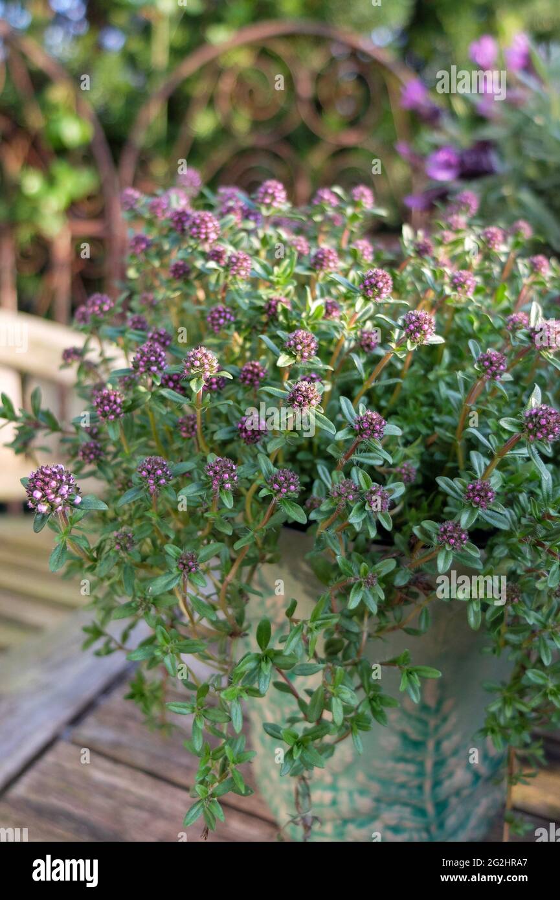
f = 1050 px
Input: Taking depth into account, what's the distance between the green glazed pot near (401, 752) and pixel (406, 376) (mm)?
Output: From the green glazed pot near (401, 752) to pixel (406, 376) it is 173 mm.
Input: what is distance of the green glazed pot near (401, 752) to the camera
Give it in mm.
Output: The range from the camera to the green glazed pot near (401, 752) is 482 mm.
Input: Need depth of the purple flower cluster near (52, 489) from the camera. Give it in mm.
Output: Along the camera's viewing axis, the purple flower cluster near (52, 489) is 399 mm out.
Input: how far between pixel (463, 695) and the purple flower cluster near (52, 489)
Give it in mm.
Output: The vector from pixel (463, 695) to the purple flower cluster near (52, 489) has a length of 215 mm.
